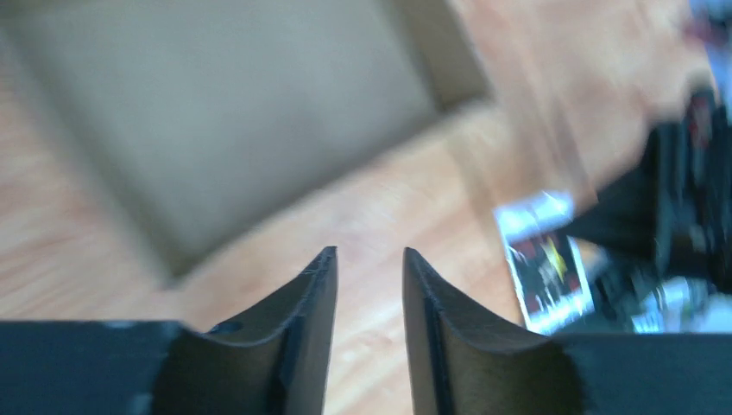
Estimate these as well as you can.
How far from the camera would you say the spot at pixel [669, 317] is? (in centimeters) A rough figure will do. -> 44cm.
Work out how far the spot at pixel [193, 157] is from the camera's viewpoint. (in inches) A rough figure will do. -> 10in.
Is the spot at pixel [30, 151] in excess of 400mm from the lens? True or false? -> False.
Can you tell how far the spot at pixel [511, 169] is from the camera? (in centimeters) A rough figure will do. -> 36cm.
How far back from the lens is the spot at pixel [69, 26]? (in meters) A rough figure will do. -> 0.23m.
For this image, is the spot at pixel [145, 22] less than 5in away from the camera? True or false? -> False.
